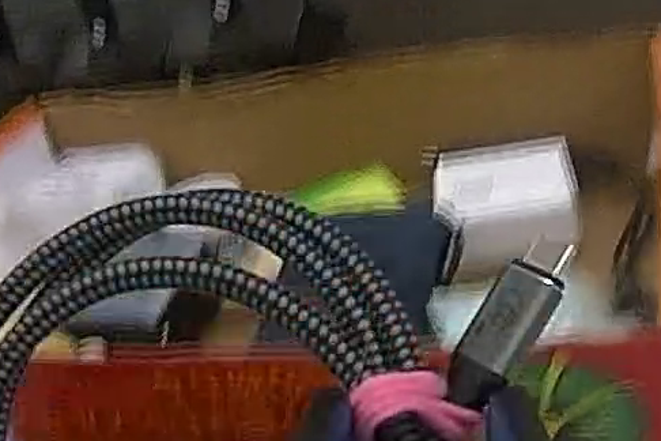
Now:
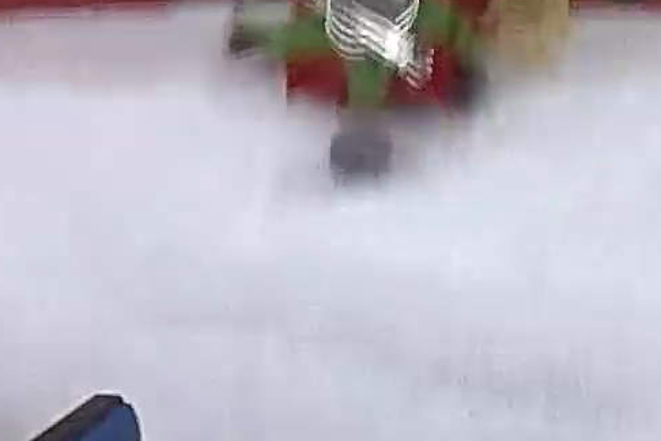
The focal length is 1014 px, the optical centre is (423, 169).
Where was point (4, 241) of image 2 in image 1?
out of view
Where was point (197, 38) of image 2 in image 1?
out of view
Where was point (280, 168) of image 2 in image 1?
out of view
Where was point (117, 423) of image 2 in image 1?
out of view
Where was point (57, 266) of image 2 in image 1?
out of view
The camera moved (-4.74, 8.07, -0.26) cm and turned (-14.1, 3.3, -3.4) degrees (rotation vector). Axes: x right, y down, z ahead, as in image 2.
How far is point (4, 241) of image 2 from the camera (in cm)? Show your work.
In image 1: out of view, so can't triangulate
Depth ≈ 24.3 cm
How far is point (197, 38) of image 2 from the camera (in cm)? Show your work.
In image 1: out of view, so can't triangulate
Depth ≈ 30.9 cm
